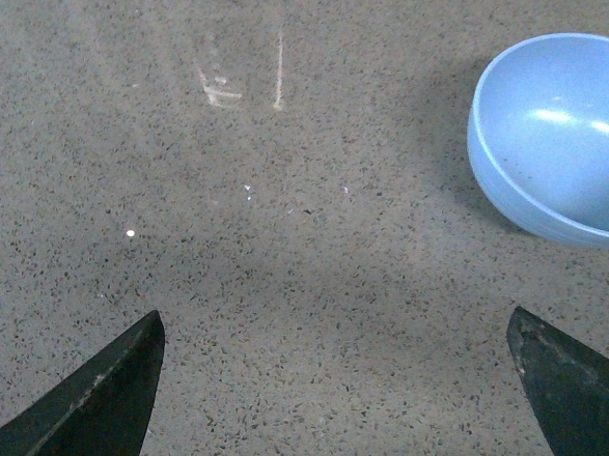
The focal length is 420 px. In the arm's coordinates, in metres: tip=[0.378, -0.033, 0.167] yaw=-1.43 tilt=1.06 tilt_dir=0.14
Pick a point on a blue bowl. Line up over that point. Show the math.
Blue bowl: pixel (547, 113)
Going straight down, the gripper lands at: (304, 407)
Gap right in the image: about 0.162 m
Gap up in the image: about 0.179 m
Image right, in the arm's axes = (cos(yaw), sin(yaw)) = (cos(-1.43), sin(-1.43)) = (0.140, -0.990)
Image up, in the arm's axes = (-sin(yaw), cos(yaw)) = (0.990, 0.140)
Move = gap right * image right + gap up * image up = 0.162 * (0.140, -0.990) + 0.179 * (0.990, 0.140) = (0.200, -0.135) m
Goal = tip + move = (0.378, -0.033) + (0.200, -0.135) = (0.578, -0.168) m
Distance to move = sqrt(0.200^2 + (-0.135)^2) = 0.241 m
Already lined up (within 0.02 m)? 0.241 >= 0.02, so no
